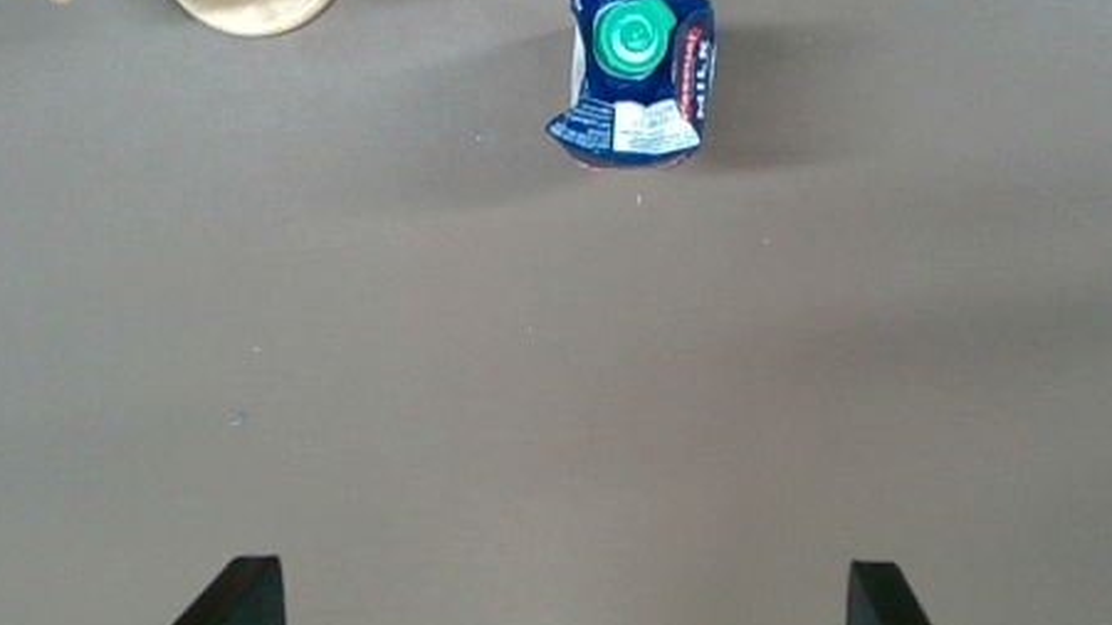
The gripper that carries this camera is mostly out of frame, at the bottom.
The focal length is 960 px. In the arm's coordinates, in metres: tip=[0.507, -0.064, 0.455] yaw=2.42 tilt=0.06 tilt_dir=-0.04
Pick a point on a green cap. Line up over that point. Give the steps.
Green cap: at (631, 25)
Where the gripper would land: (642, 265)
Gap right in the image ≈ 0.003 m
Gap up in the image ≈ 0.129 m
Image right, in the arm's axes = (cos(yaw), sin(yaw)) = (cos(2.42), sin(2.42)) = (-0.751, 0.661)
Image up, in the arm's axes = (-sin(yaw), cos(yaw)) = (-0.661, -0.751)
Move = gap right × image right + gap up × image up = 0.003 × (-0.751, 0.661) + 0.129 × (-0.661, -0.751) = (-0.088, -0.095) m
Target = tip + move = (0.507, -0.064) + (-0.088, -0.095) = (0.419, -0.159) m
Length of the move = √((-0.088)² + (-0.095)²) = 0.129 m
Lined up before the move (within 0.02 m)? 0.129 ≥ 0.02, so no
